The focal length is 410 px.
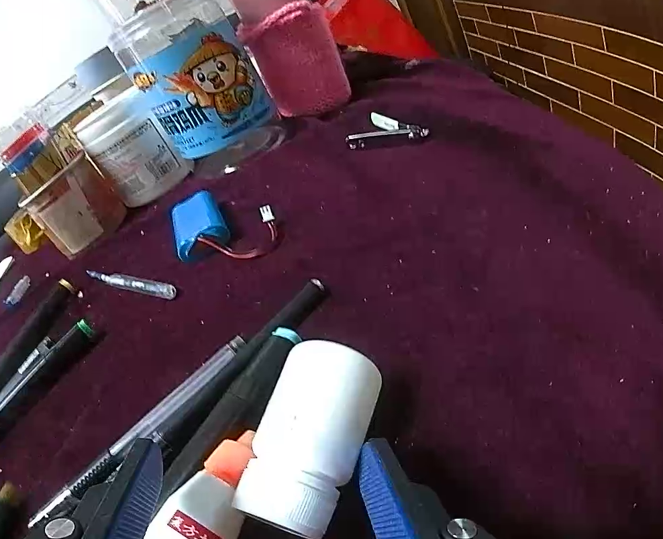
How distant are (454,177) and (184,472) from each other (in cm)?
20.9

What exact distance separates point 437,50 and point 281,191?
1.286m

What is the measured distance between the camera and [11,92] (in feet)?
3.930

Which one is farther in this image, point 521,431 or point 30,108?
point 30,108

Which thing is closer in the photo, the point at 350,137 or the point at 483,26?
the point at 350,137

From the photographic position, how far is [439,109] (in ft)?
0.933

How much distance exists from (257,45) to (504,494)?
0.365m

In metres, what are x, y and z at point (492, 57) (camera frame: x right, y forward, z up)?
(0.463, 0.977, 0.596)

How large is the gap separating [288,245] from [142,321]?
10.2 cm

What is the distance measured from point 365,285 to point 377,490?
4.34 inches

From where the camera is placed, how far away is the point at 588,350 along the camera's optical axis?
13.2cm

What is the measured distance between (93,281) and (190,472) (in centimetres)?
23.5

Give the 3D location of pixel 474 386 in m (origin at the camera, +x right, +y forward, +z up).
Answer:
(0.053, 0.139, -0.040)

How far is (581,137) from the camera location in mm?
212

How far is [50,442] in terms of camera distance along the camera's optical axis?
0.180 m

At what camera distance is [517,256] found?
17.8 centimetres

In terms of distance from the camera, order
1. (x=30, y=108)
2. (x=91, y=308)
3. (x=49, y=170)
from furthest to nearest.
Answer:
(x=30, y=108) → (x=49, y=170) → (x=91, y=308)

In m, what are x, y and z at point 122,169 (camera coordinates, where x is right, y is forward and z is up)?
(-0.191, 0.349, 0.102)

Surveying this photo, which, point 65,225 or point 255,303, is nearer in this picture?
point 255,303

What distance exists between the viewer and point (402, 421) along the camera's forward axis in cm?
13.7

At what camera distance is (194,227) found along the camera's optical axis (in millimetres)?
261

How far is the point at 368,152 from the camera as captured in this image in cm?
28.9

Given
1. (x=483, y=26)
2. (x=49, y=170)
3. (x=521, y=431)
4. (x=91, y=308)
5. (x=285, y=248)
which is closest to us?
(x=521, y=431)
